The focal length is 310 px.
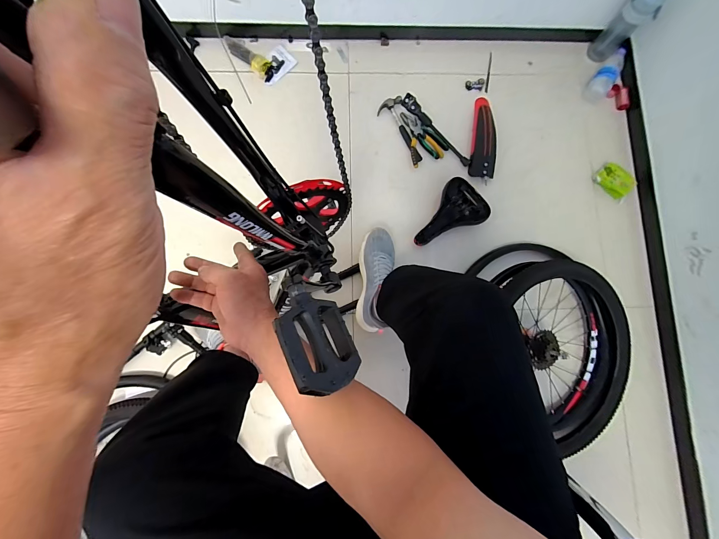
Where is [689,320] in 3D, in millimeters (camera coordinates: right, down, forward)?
(907, 141, 844)

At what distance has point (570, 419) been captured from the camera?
866mm

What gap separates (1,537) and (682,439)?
1.277 m

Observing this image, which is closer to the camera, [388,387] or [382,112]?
[388,387]

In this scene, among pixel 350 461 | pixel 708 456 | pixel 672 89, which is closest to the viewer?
pixel 350 461

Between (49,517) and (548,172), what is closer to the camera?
(49,517)

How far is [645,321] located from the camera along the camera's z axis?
0.934 metres

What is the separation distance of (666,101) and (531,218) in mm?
426

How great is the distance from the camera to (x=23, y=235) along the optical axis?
0.258 ft

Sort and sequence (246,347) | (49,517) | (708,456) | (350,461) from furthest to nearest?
(708,456)
(246,347)
(350,461)
(49,517)

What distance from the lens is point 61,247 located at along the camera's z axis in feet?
0.273

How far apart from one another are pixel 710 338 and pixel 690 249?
23.2 cm

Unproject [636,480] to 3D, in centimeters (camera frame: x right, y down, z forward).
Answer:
(74.7, 56.9, 82.9)

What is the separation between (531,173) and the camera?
1.008 meters

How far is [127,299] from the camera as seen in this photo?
0.102 metres

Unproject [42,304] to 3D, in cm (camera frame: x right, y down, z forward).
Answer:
(-8.8, 1.0, 8.6)

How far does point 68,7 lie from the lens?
0.074 m

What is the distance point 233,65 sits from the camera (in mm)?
956

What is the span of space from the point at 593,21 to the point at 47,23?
4.321ft

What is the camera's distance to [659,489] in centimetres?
80.5

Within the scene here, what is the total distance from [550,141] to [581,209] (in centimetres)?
23.2
